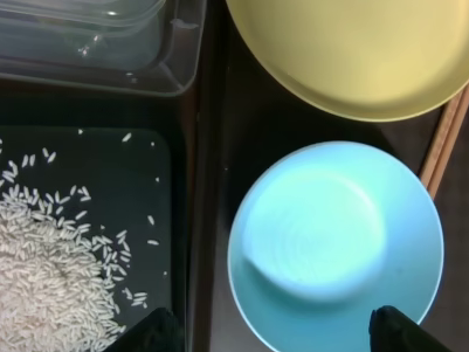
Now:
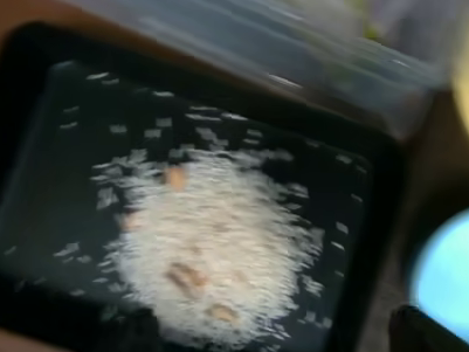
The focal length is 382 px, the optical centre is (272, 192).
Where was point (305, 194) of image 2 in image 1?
[88, 196]
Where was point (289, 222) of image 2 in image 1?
[79, 236]
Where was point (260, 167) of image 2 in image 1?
[15, 182]
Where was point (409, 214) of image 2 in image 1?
[225, 180]
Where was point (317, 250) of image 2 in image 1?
[125, 256]
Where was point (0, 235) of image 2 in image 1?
out of view
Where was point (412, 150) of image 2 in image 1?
[206, 102]
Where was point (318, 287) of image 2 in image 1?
[142, 296]
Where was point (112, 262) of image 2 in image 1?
out of view
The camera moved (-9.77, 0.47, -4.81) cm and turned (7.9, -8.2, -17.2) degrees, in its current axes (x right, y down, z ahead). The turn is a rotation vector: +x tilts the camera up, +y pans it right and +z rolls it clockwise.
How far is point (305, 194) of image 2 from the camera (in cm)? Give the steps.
In image 1: (88, 196)
Lens distortion: small
Without the rotation = (88, 196) rotated by (-7.9, 8.2, 17.2) degrees = (149, 203)
Disparity in x = 149 - 305 = -156 px
Pixels from centre = 149 - 272 = -123 px
Depth = (focal length · move right - pixels from centre · move ahead) / disparity = (382 · (-9.77) - (-123) · (-4.81)) / (-156) = (-3732.14 - 591.63) / (-156) = -4323.77 / (-156) = 27.7 cm
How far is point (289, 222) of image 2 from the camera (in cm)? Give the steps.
In image 1: (79, 236)
Lens distortion: small
Without the rotation = (79, 236) rotated by (-7.9, 8.2, 17.2) degrees = (129, 236)
Disparity in x = 129 - 289 = -160 px
Pixels from centre = 129 - 272 = -143 px
Depth = (focal length · move right - pixels from centre · move ahead) / disparity = (382 · (-9.77) - (-143) · (-4.81)) / (-160) = (-3732.14 - 687.83) / (-160) = -4419.97 / (-160) = 27.6 cm
